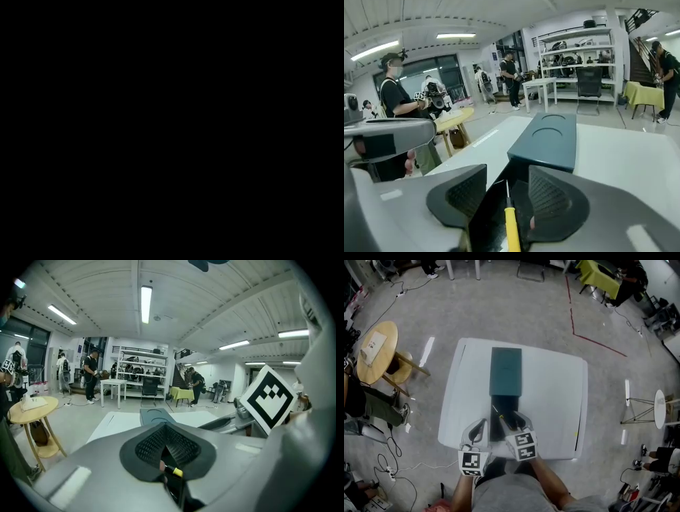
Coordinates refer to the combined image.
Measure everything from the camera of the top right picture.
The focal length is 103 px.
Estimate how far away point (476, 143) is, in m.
0.43
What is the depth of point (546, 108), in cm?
229.2
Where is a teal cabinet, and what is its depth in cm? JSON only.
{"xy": [545, 140], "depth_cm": 25.3}
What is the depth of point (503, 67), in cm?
248.9
